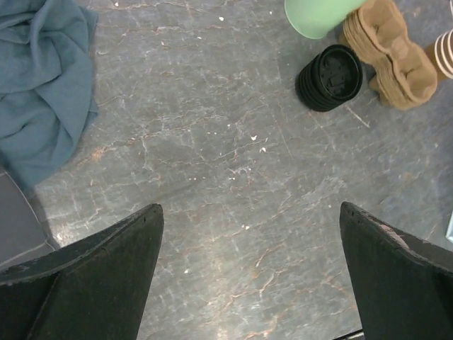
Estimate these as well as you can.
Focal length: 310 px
What forward distance along the gripper's axis separates the fingertips from the cloth at column 20, row 65? Answer: 22.0 cm
Check: the cloth at column 20, row 65 lies to the left of the end effector? (yes/no) Answer: Yes
